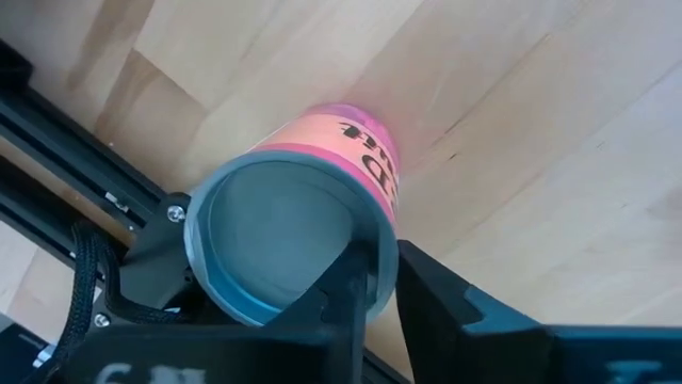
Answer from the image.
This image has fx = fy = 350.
1. How far is the pink can @ (279, 223) to pixel (623, 289)? Use cm.
19 centimeters
2. The black frame rails @ (64, 127) from pixel (158, 153), distance? Use cm.
5 centimeters
3. What distance is the pink can @ (279, 223) from the camera at? Use cm.
10 centimeters
4. What depth would a depth sensor at the camera report for the black frame rails @ (64, 127)? Use cm.
18 centimeters
5. From this vantage point, how far off is pixel (623, 289)? Use cm.
18 centimeters
6. Find the depth of pixel (50, 159). Use cm.
18 centimeters
7. distance camera pixel (325, 84)
Use cm.
16 centimeters
